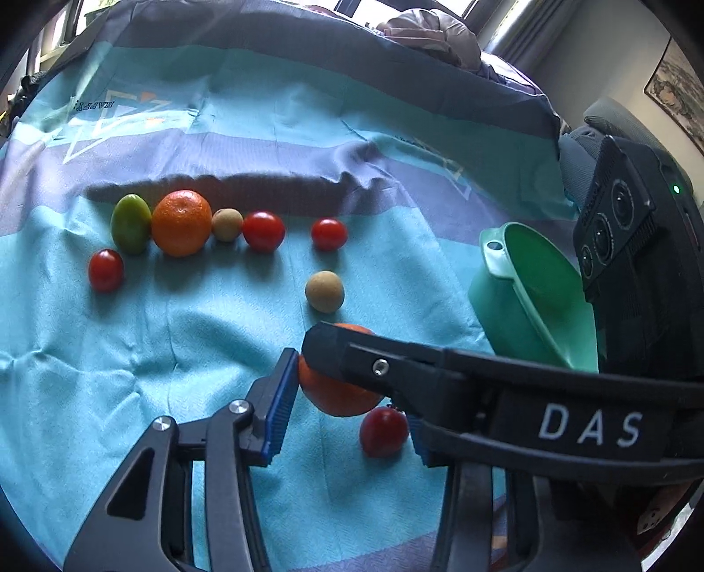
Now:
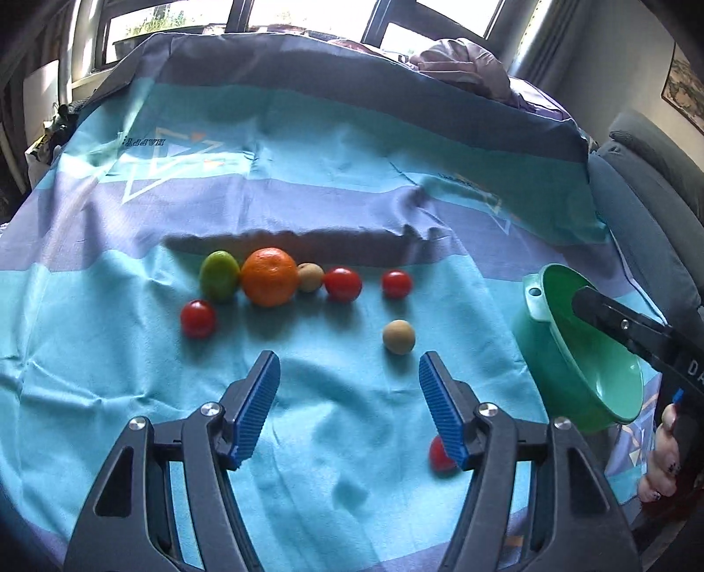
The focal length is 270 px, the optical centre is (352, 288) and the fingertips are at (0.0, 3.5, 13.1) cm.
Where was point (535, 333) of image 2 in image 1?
[495, 292]
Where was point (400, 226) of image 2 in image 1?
[337, 174]
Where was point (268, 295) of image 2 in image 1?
[176, 241]
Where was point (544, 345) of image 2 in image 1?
[506, 307]
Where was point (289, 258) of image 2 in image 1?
[203, 200]
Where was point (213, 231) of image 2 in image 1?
[133, 179]
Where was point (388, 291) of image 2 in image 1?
[318, 241]
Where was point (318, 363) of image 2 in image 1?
[226, 318]
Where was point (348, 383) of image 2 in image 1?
[259, 343]
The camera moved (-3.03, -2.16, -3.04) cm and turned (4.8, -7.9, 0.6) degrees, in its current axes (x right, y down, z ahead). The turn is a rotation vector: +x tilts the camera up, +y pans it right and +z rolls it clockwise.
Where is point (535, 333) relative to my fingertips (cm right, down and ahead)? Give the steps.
Match in image 1: (495, 292)
Lens distortion: too large to triangulate
Estimated depth ≈ 19.2 cm
Right of the camera ≈ 15.8 cm
Down from the camera ≈ 3.9 cm
Offset = (right, down, depth) − fingertips = (15.8, 3.9, 19.2) − (0.0, 3.5, 13.1) = (15.8, 0.4, 6.1) cm
Would the fingertips close on that exact spot? no
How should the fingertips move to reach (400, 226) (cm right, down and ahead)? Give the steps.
Match in image 1: (337, 174)
Lens distortion: too large to triangulate
Estimated depth ≈ 26.9 cm
Right of the camera ≈ 4.9 cm
Down from the camera ≈ -6.3 cm
Offset = (right, down, depth) − fingertips = (4.9, -6.3, 26.9) − (0.0, 3.5, 13.1) = (4.9, -9.8, 13.8) cm
Would the fingertips close on that exact spot? no
